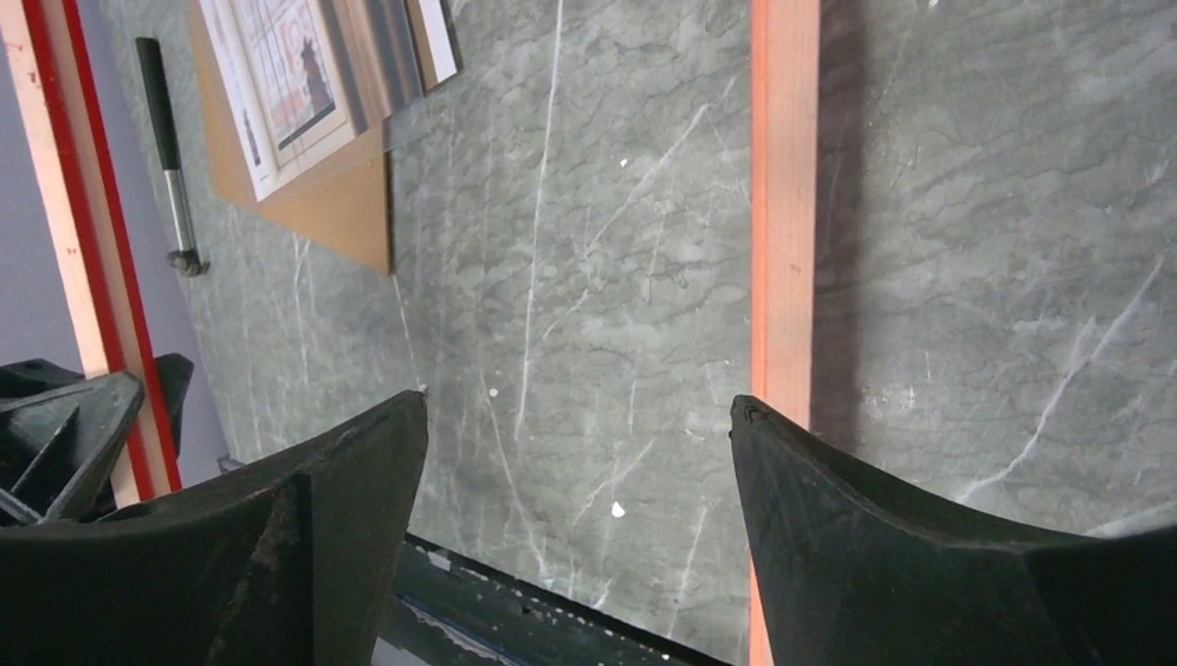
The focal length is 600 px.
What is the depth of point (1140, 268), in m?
0.166
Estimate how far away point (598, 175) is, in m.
0.280
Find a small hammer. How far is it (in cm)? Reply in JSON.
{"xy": [185, 262], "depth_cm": 66.5}
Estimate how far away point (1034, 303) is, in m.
0.184
